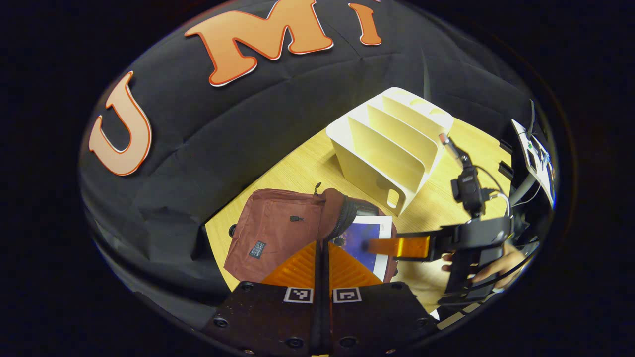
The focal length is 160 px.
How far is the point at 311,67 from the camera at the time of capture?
357 mm

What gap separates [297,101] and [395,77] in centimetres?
65.8

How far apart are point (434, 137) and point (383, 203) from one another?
0.914 ft

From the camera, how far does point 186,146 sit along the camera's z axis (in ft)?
0.944

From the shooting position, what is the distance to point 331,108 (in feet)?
1.832

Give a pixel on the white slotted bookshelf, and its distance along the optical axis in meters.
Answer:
[392, 148], 0.335 meters

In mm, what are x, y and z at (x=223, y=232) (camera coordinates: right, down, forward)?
(-345, 210, 487)

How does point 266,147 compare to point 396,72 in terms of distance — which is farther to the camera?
point 396,72

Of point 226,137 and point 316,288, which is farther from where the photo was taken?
point 226,137

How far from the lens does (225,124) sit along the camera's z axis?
13.02 inches

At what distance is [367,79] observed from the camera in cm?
52.9

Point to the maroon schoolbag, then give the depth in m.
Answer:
[275,233], 0.358 m

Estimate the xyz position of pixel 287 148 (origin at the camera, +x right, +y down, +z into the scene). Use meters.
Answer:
(-0.111, -0.144, 0.581)

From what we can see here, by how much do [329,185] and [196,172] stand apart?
16.21 inches

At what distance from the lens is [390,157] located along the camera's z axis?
1.198ft

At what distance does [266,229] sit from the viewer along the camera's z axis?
14.32 inches

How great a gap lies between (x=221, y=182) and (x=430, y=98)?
1.501 m

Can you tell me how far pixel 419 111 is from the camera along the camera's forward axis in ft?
1.162

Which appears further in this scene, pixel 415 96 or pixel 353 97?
pixel 353 97
